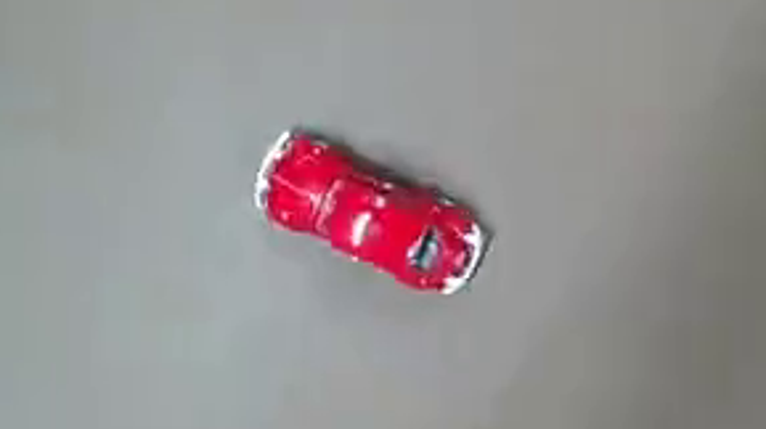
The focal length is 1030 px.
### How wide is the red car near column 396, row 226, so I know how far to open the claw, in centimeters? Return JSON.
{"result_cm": 4.3}

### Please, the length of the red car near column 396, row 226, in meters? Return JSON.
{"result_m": 0.117}

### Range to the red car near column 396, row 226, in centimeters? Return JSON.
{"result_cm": 50.0}

